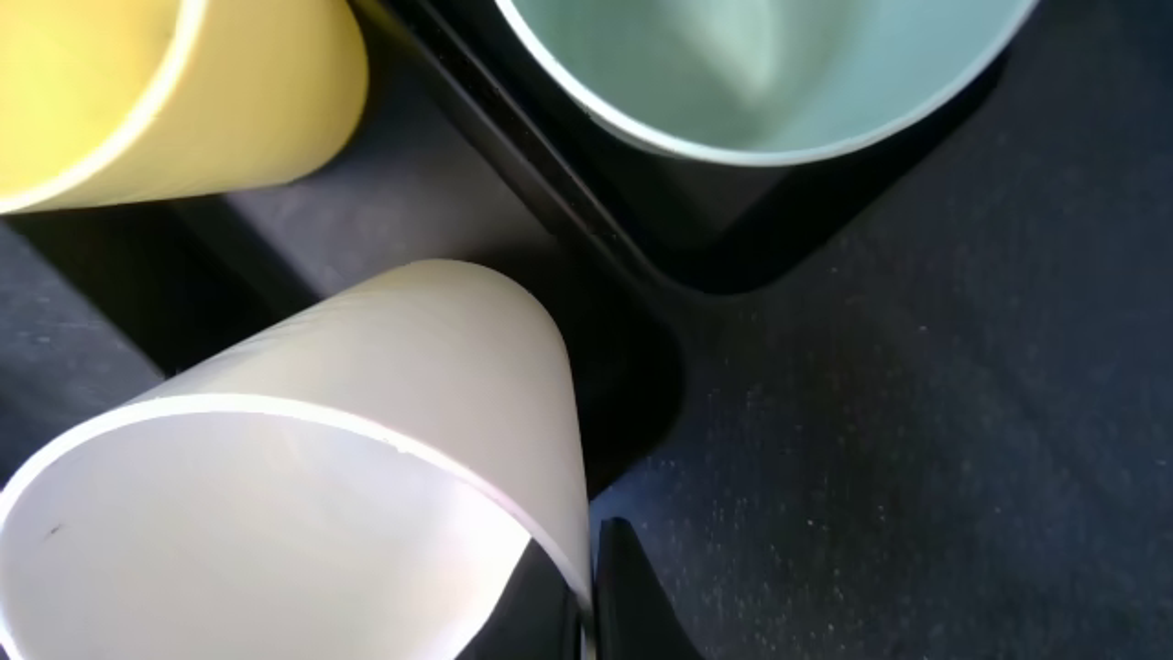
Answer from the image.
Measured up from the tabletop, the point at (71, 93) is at 1.7 inches.
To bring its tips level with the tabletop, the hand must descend 2.7 inches.
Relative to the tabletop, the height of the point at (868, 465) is 0.0 inches.
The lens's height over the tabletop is 6.2 inches.
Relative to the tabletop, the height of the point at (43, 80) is 1.8 inches.
